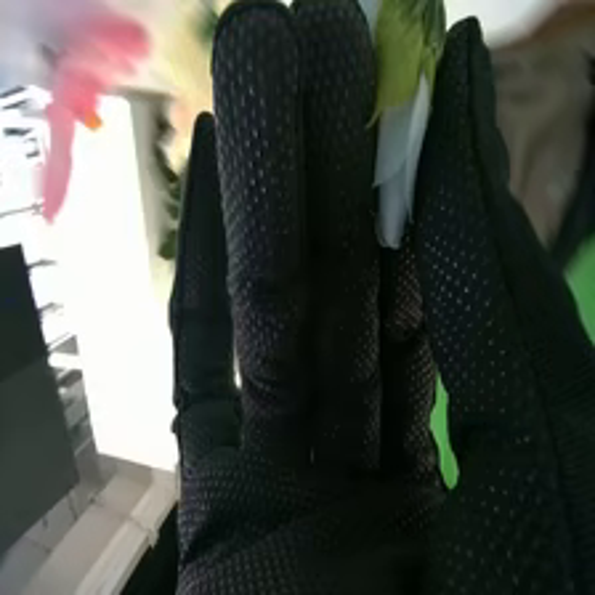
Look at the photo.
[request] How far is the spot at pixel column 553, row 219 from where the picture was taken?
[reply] 26.0 in
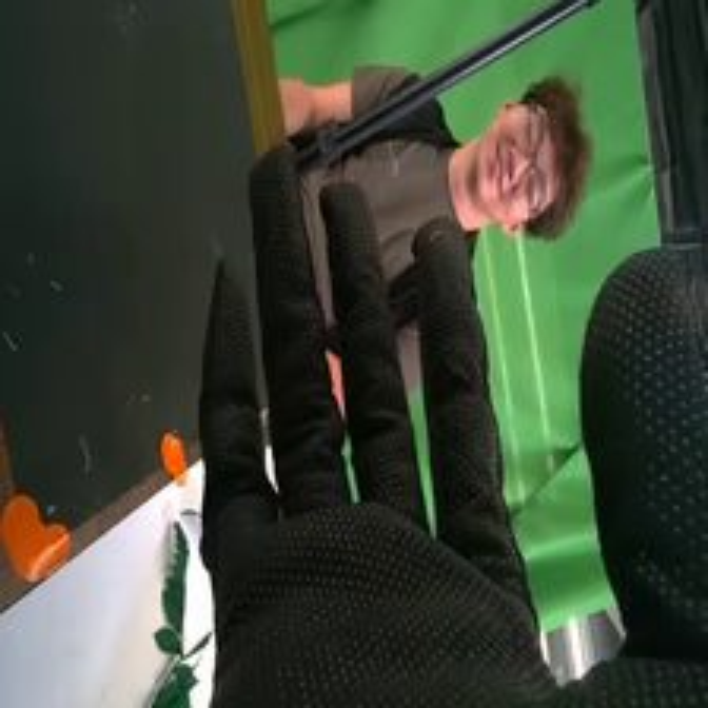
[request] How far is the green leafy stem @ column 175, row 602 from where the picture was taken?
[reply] 8.1 in
